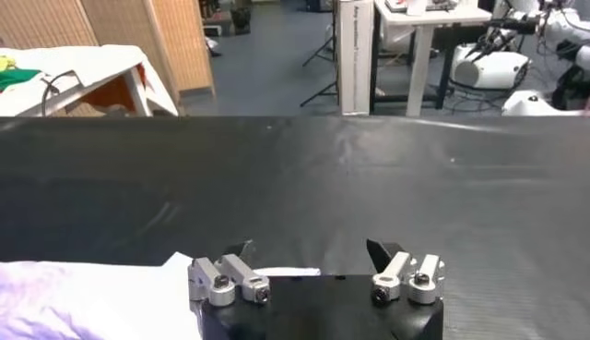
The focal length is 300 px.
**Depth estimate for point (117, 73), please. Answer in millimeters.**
1009 millimeters

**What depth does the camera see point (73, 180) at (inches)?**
17.4 inches

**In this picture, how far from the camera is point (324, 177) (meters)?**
0.405 meters

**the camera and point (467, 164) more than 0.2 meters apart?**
yes

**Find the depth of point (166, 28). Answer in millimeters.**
2256 millimeters

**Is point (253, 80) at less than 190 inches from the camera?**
yes

